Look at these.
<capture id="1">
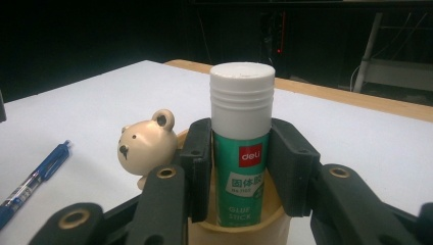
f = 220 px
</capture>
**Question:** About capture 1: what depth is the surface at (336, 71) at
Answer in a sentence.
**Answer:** The z-distance from the camera to the surface at (336, 71) is 159.5 cm.

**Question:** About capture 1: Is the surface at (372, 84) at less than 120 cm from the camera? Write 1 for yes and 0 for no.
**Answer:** 0

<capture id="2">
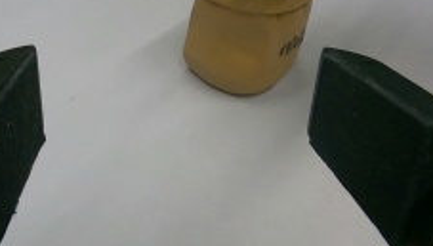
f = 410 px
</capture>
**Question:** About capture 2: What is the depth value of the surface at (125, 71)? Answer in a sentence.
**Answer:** The surface at (125, 71) lies at roughly 28.3 cm from the camera.

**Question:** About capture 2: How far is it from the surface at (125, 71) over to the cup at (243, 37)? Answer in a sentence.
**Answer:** The straight-line distance between the surface at (125, 71) and the cup at (243, 37) is 8.8 cm.

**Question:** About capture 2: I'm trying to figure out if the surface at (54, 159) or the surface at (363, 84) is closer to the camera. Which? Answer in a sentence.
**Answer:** Of the two, the surface at (54, 159) and the surface at (363, 84), the one nearest the camera is the surface at (363, 84).

